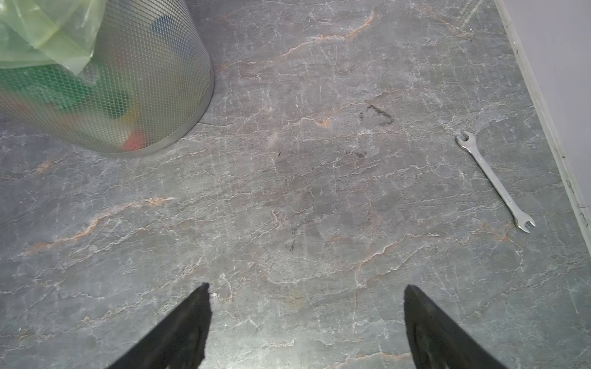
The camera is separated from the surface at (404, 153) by 29.3 cm.
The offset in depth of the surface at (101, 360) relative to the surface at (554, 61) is -5.1 cm.
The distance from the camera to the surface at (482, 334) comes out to 23.6 cm.
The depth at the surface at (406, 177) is 28.4 cm.
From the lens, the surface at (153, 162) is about 30.8 cm away.
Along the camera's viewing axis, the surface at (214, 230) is 27.9 cm out.
